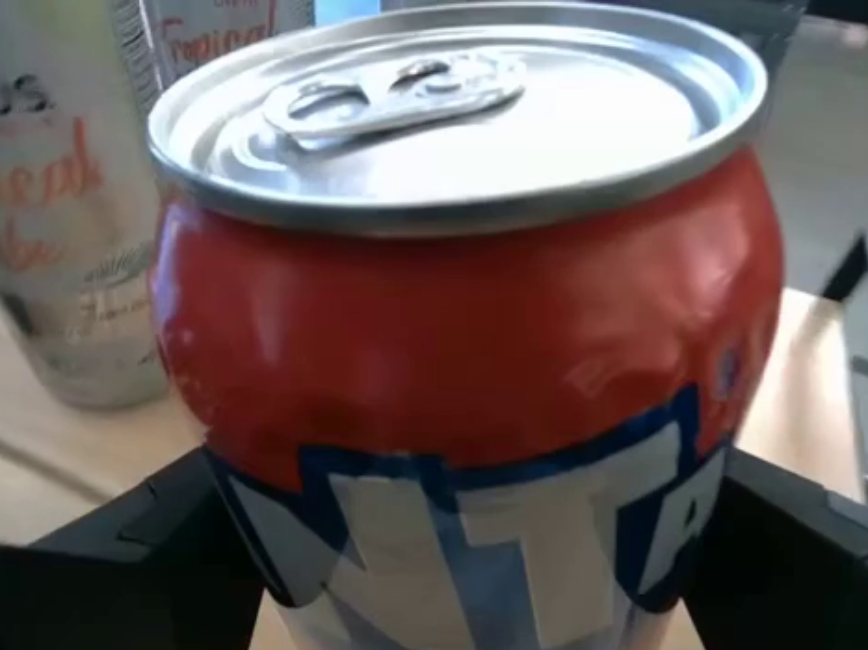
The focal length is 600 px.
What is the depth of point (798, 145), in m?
2.400
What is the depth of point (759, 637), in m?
0.073
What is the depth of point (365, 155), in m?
0.063
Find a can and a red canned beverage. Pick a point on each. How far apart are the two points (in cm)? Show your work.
Can: at (17, 77), depth ≈ 11.4 cm
Red canned beverage: at (467, 281), depth ≈ 5.1 cm
Offset across the image ≈ 9.2 cm
Depth offset = 11.4 - 5.1 = 6.3 cm
Distance = sqrt(offset across the image^2 + depth offset^2) = sqrt(9.2^2 + 6.3^2) = 11.2 cm
